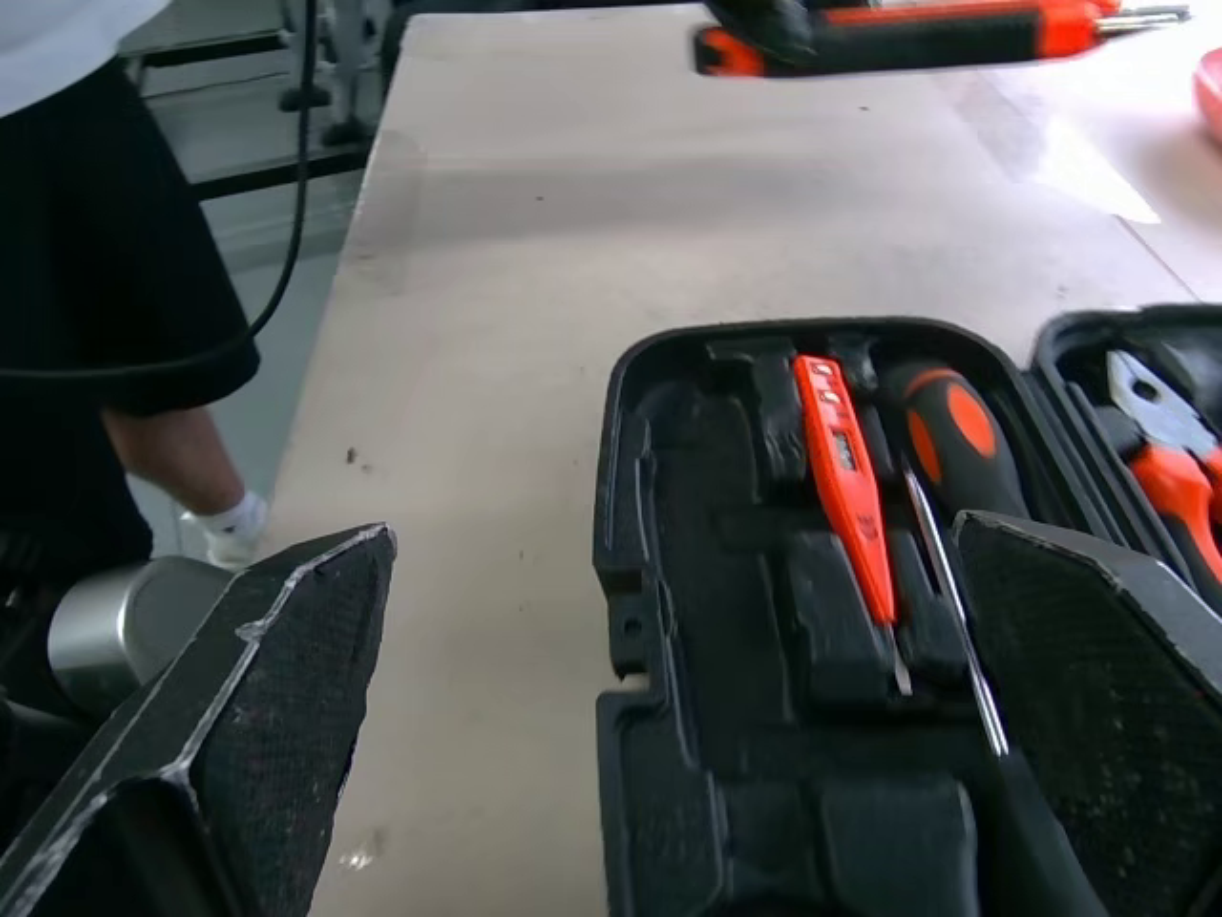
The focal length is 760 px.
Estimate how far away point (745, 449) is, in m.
0.247
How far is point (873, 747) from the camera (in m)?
0.183
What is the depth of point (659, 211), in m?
0.361
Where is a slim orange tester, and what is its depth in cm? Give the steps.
Pixel: (850, 509)
Edge pixels: (820, 498), (875, 483)
Size in pixels = sqrt((875 - 820)^2 + (498 - 483)^2) = 57 px
Physical size: about 1.7 cm
Distance from the camera = focal length * physical size / size in pixels = 760 * 1.7 / 57 = 22.7 cm
